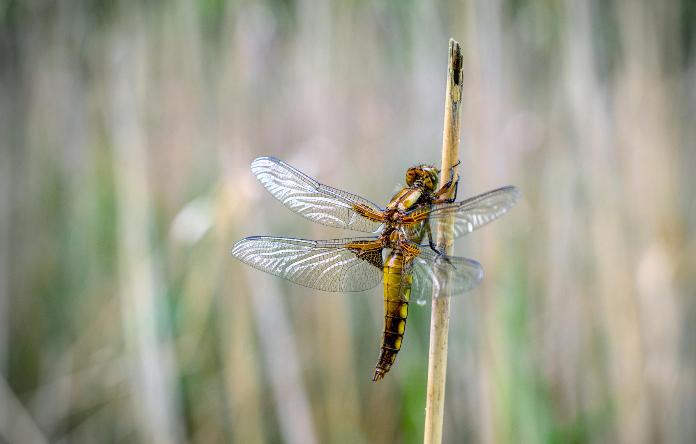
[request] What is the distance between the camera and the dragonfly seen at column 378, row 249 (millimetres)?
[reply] 104 millimetres
